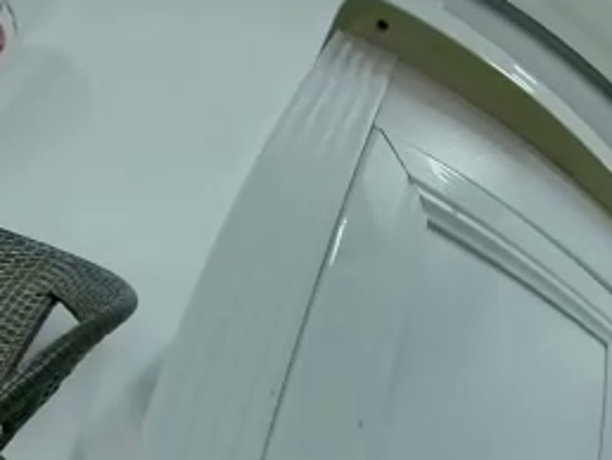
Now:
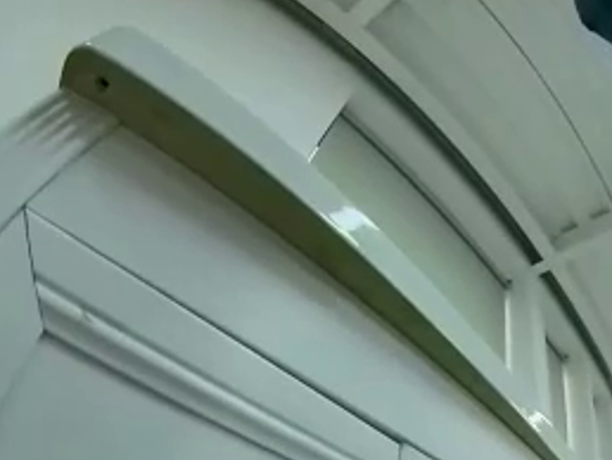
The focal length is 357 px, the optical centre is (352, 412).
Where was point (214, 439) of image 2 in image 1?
[538, 304]
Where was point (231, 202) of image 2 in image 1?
[494, 120]
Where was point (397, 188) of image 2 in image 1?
hidden
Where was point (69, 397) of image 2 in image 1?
[453, 269]
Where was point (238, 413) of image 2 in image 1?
[549, 284]
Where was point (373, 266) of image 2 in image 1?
[606, 168]
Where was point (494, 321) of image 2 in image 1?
out of view
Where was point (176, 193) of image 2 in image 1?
[460, 114]
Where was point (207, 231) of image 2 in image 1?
[491, 144]
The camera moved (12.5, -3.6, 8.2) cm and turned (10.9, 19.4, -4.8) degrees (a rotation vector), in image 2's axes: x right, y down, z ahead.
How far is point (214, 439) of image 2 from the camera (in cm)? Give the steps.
Match in image 1: (538, 304)
Lens distortion: too large to triangulate
Estimated depth ≈ 19.0 cm
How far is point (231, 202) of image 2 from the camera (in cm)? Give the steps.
Match in image 1: (494, 120)
Lens distortion: too large to triangulate
Estimated depth ≈ 21.9 cm
